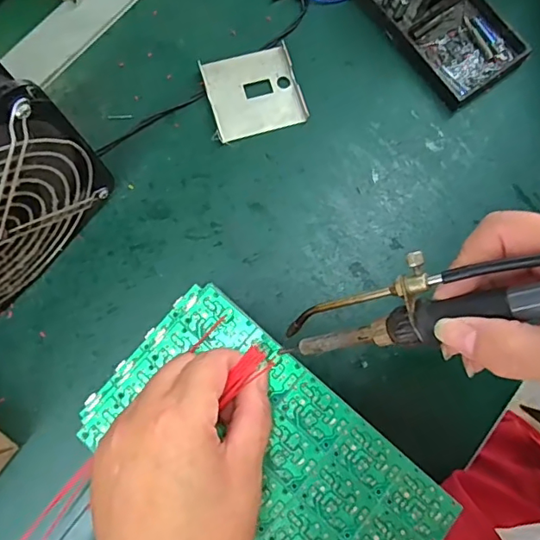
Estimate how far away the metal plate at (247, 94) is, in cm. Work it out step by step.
Opposite edges: (210, 108), (298, 84)
Real size ≈ 6.9 cm
Apparent size = √((298 - 210)² + (108 - 84)²) = 91 px
Focal length ≈ 520 px
Distance = focal length · real size / apparent size = 520 · 6.9 / 91 = 39.4 cm
